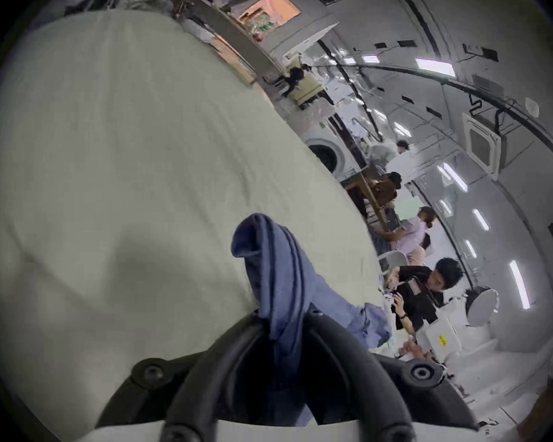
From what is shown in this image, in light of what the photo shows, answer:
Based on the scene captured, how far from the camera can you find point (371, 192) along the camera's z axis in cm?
158.7

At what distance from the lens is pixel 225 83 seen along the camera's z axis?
0.474 meters

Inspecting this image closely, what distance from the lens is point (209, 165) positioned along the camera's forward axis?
25.8 centimetres

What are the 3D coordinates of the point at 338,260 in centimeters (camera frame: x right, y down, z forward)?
(18.8, 12.0, 51.4)

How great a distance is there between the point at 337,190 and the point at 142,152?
40.39 inches

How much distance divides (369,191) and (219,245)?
1681mm

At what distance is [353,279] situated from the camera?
0.547 metres

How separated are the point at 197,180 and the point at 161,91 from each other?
202 millimetres

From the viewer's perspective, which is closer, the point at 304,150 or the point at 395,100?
the point at 304,150

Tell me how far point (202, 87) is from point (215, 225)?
37.7 centimetres

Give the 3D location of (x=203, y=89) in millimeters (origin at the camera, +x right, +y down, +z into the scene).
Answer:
(-184, -325, 340)

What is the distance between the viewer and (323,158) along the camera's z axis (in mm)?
1405

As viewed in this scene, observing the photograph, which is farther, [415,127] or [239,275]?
[415,127]

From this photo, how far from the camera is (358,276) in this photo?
0.612 m

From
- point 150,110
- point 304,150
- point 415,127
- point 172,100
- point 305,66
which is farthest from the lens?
point 415,127

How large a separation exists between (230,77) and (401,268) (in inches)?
64.05

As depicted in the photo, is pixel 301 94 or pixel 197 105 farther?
pixel 301 94

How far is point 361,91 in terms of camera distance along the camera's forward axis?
584.5cm

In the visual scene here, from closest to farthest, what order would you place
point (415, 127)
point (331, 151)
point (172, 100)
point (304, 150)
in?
point (172, 100) < point (304, 150) < point (331, 151) < point (415, 127)

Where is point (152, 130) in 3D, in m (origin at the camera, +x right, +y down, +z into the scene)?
(-0.172, -0.125, 0.189)

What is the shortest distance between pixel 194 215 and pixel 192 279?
0.078 metres

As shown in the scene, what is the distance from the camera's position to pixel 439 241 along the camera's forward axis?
18.709 ft

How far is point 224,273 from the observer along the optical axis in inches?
7.95
